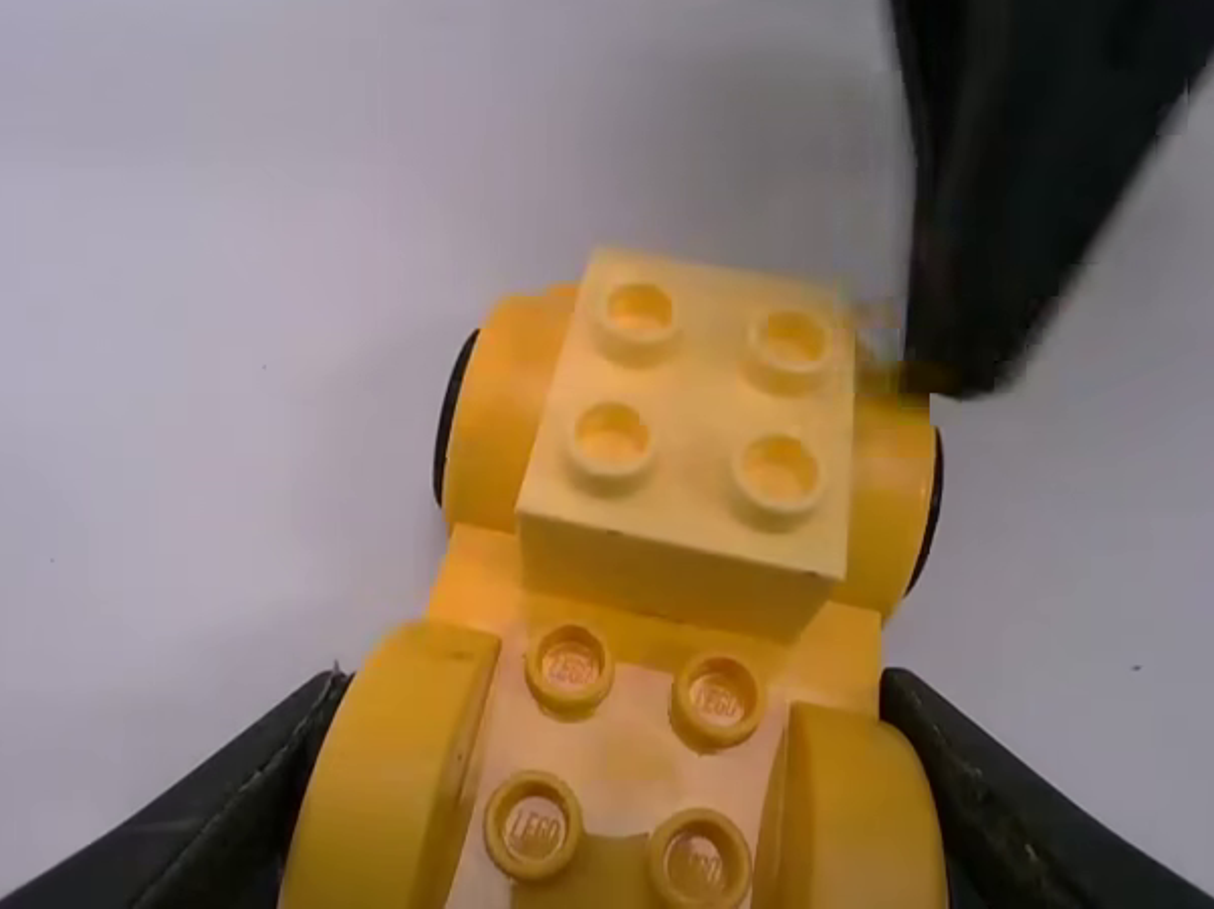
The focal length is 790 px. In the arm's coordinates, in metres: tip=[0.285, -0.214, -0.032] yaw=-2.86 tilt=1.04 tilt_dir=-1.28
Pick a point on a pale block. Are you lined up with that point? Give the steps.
Pale block: pixel (686, 426)
Where the gripper would land, going straight down: (596, 718)
Offset right in the picture ≈ 0.010 m
Offset up in the picture ≈ 0.019 m
Picture right, in the arm's axes = (cos(yaw), sin(yaw)) = (cos(-2.86), sin(-2.86)) = (-0.961, -0.278)
Picture up, in the arm's axes = (-sin(yaw), cos(yaw)) = (0.278, -0.961)
Move = offset right * picture right + offset up * picture up = 0.010 * (-0.961, -0.278) + 0.019 * (0.278, -0.961) = (-0.004, -0.021) m
New position = tip + move = (0.285, -0.214) + (-0.004, -0.021) = (0.281, -0.235) m
Distance to move = sqrt((-0.004)^2 + (-0.021)^2) = 0.021 m
Lined up (within 0.02 m)? 0.021 >= 0.02, so no
